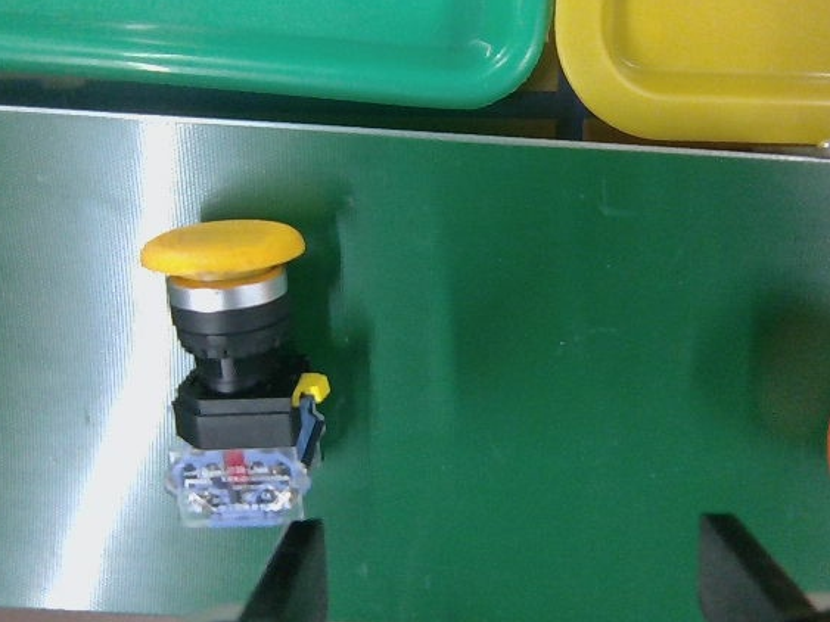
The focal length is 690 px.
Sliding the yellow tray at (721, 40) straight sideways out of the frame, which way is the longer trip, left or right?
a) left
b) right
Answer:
a
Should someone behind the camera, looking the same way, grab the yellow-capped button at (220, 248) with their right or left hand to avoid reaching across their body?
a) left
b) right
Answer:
a
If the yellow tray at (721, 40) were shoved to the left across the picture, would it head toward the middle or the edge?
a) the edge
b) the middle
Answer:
b
